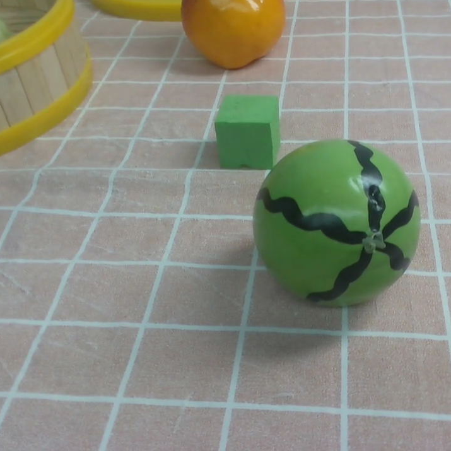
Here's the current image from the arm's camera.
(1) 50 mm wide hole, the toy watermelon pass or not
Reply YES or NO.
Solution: NO
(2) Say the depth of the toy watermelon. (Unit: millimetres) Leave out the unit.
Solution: 231
